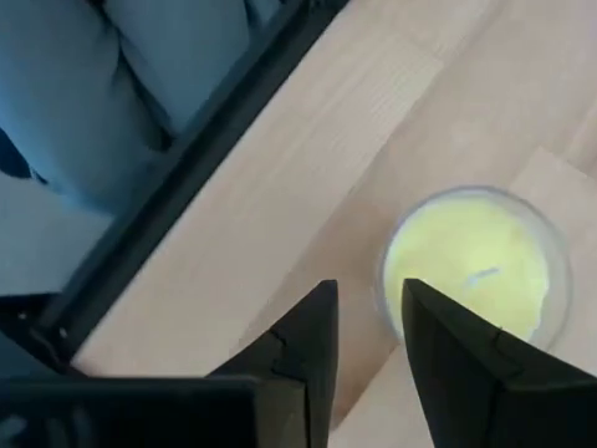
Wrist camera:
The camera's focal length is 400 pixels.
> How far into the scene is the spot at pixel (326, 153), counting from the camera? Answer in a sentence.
Measured from the camera, the spot at pixel (326, 153) is 15.4cm away.
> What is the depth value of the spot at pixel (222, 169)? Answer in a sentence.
Relative to the camera, the spot at pixel (222, 169) sits at a depth of 15.8cm.
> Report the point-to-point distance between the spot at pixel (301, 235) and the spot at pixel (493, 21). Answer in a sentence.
In the real scene, the spot at pixel (301, 235) and the spot at pixel (493, 21) are separated by 11.3cm, point to point.
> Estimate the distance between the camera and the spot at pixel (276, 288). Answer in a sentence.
Seen from the camera, the spot at pixel (276, 288) lies at a depth of 15.2cm.
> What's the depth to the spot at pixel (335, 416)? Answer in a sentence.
The estimated depth of the spot at pixel (335, 416) from the camera is 14.7cm.
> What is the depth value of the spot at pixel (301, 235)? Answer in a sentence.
The estimated depth of the spot at pixel (301, 235) from the camera is 15.3cm.
